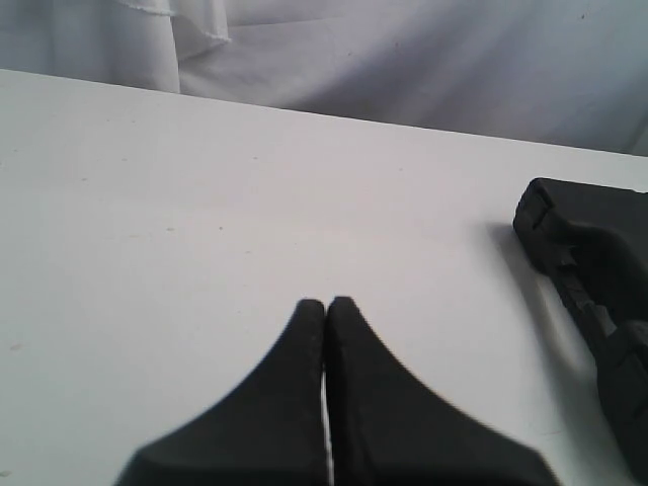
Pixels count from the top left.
camera-to-pixel (606, 338) distance (cm) = 32
sensor-to-pixel (222, 58) distance (cm) = 87
pixel (83, 221) z distance from camera (cm) = 42
pixel (109, 131) camera distance (cm) = 56
